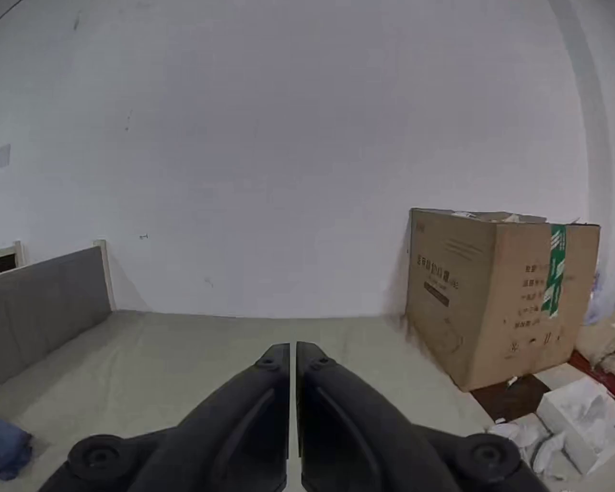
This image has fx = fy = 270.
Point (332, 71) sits 105.2 cm from the camera.
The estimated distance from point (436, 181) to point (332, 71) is 68.7 cm.
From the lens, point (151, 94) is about 104.0 cm away.
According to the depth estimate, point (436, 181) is 115.2 cm from the camera.
